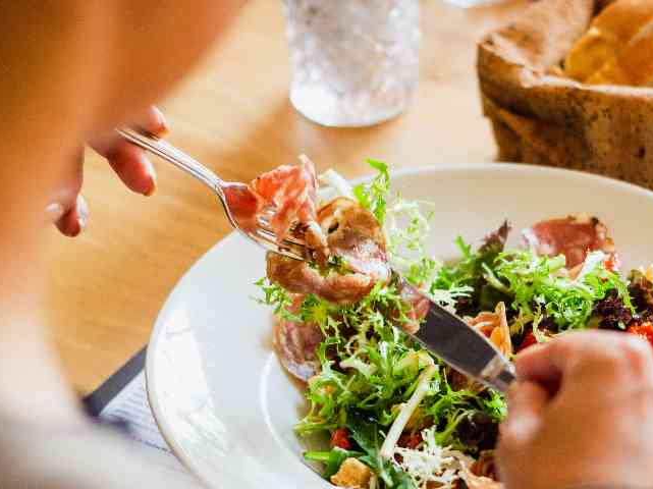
[request] Where along the depth axis is the sliced cured meat at x=342, y=257, counting from the camera? Roughly is fine.
[reply] 676 millimeters.
[request] What is the Euclidean distance between the fork at x=222, y=194 and the sliced cured meat at x=342, y=257? Roughly is fine.
[reply] 62 millimeters.
[request] Which is the more distant of the point at x=466, y=462 and the point at x=38, y=169?
[reply] The point at x=466, y=462.
[request] Check which of the point at x=545, y=408 and the fork at x=222, y=194 is farther from the camera.
[reply] The fork at x=222, y=194.
